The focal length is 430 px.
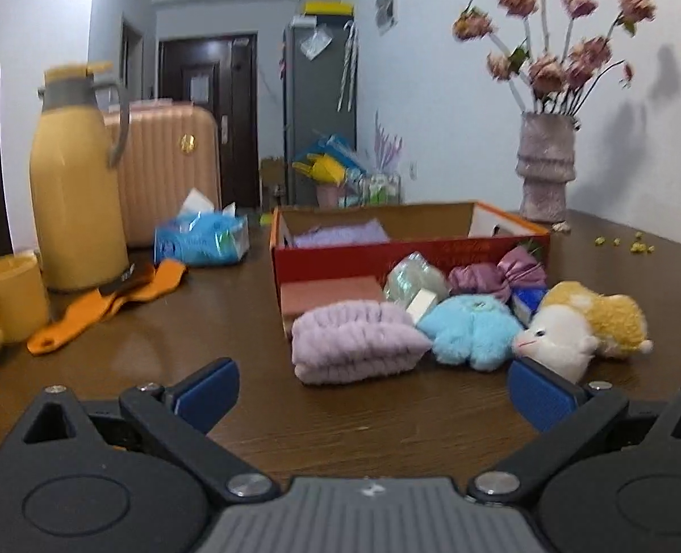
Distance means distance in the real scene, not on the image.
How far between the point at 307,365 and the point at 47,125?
486 mm

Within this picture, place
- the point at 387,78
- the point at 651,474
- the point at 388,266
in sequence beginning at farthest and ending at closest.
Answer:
1. the point at 387,78
2. the point at 388,266
3. the point at 651,474

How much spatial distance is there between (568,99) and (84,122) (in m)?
0.888

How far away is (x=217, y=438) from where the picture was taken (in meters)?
0.263

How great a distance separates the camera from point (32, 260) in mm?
404

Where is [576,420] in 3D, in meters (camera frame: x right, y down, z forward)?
(0.049, 0.031, 0.076)

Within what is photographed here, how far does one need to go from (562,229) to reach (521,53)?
36.1 cm

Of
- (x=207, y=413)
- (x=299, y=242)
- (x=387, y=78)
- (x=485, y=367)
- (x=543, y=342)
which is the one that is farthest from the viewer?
(x=387, y=78)

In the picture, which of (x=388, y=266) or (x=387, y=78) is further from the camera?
(x=387, y=78)

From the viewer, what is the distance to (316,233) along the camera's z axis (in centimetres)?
63.2

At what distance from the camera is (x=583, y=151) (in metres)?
0.952

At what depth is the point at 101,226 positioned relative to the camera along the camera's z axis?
0.524m

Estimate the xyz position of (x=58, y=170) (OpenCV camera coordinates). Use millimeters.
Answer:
(-382, -135, 465)

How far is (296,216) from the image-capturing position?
25.40 inches

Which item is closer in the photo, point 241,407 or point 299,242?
point 241,407

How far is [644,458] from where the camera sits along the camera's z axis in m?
0.055

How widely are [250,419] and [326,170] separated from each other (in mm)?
2741

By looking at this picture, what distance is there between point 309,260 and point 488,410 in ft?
0.767

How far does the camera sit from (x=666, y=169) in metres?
0.693

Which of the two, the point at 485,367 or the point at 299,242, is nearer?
the point at 485,367

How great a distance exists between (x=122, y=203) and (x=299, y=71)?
108.47 inches

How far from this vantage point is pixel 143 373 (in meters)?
0.336

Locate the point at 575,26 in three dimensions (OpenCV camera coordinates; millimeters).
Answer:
(617, -668, 861)
